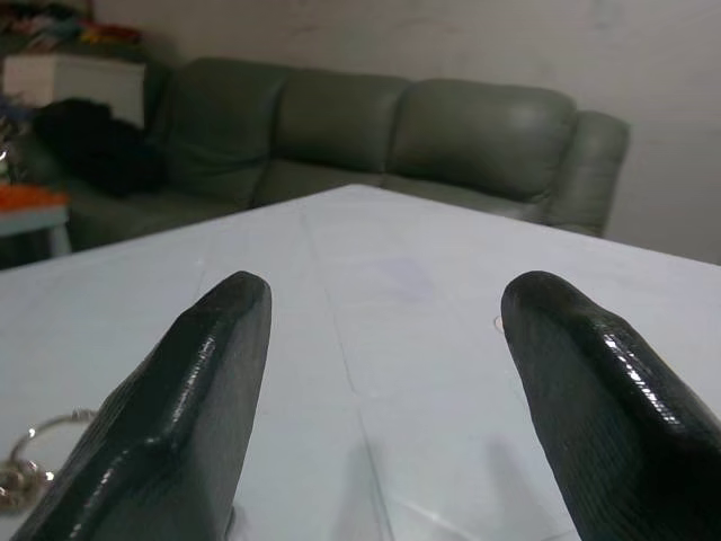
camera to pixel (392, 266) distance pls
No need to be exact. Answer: around 48cm
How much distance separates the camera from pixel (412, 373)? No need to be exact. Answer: around 30cm
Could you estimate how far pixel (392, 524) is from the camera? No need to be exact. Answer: around 19cm
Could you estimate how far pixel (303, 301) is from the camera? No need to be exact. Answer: around 38cm
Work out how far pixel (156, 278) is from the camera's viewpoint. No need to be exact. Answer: around 39cm
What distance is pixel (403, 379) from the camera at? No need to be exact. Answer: around 29cm
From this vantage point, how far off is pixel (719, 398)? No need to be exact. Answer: around 31cm
